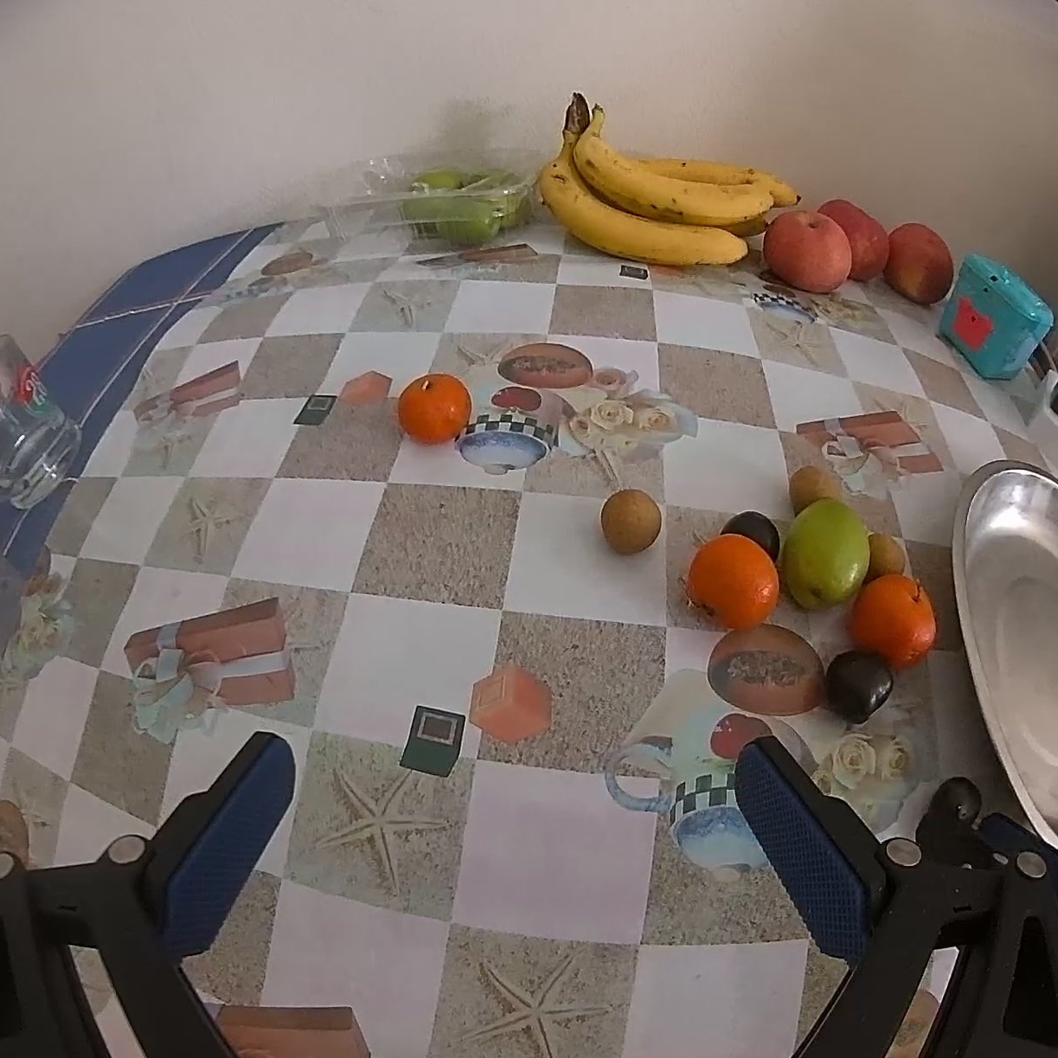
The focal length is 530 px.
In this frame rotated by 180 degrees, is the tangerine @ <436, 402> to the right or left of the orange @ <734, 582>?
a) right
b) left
a

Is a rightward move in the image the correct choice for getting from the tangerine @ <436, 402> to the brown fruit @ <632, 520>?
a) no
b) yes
b

